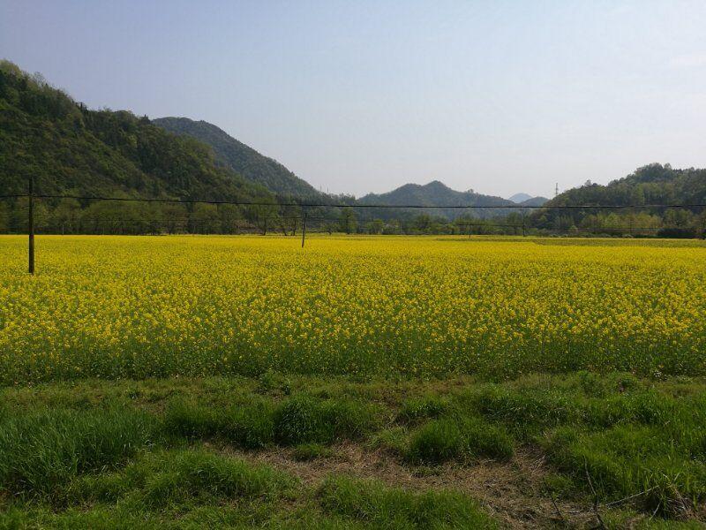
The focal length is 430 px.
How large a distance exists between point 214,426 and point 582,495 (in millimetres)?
3900

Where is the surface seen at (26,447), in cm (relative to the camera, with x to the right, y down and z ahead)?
(-326, 182, 432)

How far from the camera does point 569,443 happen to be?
14.9 ft

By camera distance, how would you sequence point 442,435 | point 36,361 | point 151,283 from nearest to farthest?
point 442,435 < point 36,361 < point 151,283

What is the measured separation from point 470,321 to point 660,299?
5.90 metres

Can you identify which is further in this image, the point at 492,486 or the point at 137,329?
the point at 137,329

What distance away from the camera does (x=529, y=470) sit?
4.38 m

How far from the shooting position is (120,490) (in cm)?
388

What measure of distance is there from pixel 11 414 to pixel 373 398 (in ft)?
14.9

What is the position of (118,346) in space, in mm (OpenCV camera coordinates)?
(-4297, 1497, 7922)

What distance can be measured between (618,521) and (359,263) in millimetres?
17302

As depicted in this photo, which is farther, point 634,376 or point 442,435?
point 634,376

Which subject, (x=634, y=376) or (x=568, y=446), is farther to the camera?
(x=634, y=376)

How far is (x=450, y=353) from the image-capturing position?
766 centimetres

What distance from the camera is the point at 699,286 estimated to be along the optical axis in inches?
535

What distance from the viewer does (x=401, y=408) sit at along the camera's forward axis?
5.76m

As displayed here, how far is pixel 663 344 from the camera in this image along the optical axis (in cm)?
803

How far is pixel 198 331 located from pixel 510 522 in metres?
6.92

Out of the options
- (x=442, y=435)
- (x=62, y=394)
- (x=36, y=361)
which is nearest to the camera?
(x=442, y=435)

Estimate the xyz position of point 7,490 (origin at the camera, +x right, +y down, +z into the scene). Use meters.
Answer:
(-3.15, 2.05, 3.93)

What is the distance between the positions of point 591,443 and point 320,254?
21242mm

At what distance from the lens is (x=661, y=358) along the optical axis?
750cm

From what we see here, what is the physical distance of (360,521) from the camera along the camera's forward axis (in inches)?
137
